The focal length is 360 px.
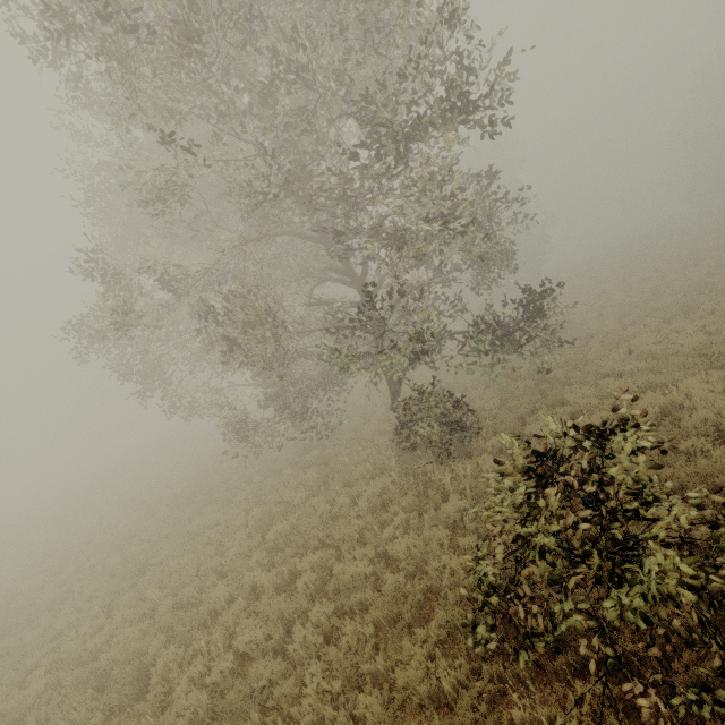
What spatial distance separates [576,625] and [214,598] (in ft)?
26.9

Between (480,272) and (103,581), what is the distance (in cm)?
1769

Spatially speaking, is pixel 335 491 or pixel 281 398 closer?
pixel 335 491

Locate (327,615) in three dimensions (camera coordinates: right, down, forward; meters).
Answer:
(-0.65, 4.78, 6.85)

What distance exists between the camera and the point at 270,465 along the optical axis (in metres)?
16.9

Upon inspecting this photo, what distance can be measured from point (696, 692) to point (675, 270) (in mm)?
24963

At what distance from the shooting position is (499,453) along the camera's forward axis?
32.9ft

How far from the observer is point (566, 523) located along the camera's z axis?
3473mm

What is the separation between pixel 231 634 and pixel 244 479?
28.6 ft

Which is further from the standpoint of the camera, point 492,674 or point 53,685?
point 53,685

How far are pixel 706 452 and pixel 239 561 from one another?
36.3ft

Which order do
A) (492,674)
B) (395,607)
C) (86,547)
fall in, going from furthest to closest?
(86,547)
(395,607)
(492,674)

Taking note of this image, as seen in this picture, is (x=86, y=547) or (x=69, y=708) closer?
(x=69, y=708)

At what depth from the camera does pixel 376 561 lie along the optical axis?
25.3ft

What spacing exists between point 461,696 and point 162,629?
667 centimetres

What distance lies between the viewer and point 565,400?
37.3ft

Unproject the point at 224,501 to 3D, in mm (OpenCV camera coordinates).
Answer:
(-5526, 5572, 14555)

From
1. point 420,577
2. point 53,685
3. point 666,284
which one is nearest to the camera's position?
point 420,577

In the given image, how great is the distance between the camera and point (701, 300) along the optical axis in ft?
47.0

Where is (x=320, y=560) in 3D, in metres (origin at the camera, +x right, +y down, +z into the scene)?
(-1.02, 4.76, 8.73)

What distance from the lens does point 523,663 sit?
172 inches
